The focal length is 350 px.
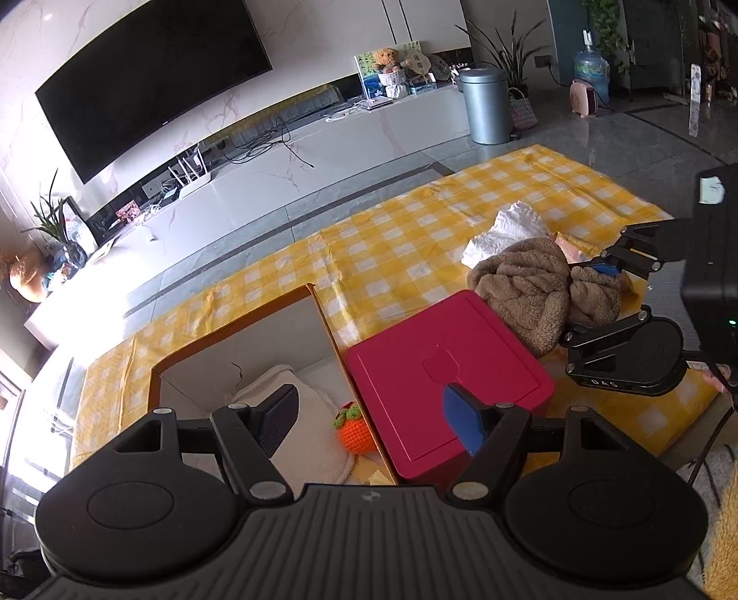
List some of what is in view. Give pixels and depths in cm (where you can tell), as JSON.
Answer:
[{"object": "brown cloth", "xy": [539, 290], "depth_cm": 23.9}, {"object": "orange knitted toy", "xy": [353, 429], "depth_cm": 30.3}, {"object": "crumpled white cloth", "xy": [508, 229], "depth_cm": 42.9}, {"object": "white towel", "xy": [305, 415]}, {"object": "TV bench", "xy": [276, 185], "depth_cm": 158.9}, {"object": "grey bin", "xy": [486, 108], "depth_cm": 143.0}]

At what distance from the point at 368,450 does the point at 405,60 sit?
188.3cm

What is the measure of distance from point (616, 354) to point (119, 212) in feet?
7.267

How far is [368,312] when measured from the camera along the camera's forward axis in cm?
44.2

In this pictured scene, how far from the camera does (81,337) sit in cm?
156.5

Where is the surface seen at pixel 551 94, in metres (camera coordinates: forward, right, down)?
(1.846, 1.286, -1.519)

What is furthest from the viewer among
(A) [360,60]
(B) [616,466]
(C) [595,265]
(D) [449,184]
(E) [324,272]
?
(A) [360,60]

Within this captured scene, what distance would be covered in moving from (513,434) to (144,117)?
6.203 feet

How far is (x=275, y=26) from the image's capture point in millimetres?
1240

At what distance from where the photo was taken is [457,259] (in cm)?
46.8

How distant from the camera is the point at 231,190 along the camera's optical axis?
152.5 cm

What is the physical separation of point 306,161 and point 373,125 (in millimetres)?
379

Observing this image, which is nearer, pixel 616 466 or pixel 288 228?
pixel 616 466

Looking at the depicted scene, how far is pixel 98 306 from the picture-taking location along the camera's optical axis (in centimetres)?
158.8

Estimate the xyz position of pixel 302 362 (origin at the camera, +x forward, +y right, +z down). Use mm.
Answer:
(402, -81, 63)

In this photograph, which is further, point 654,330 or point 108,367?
point 108,367

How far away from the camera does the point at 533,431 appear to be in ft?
0.283

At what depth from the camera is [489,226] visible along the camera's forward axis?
1.603 feet
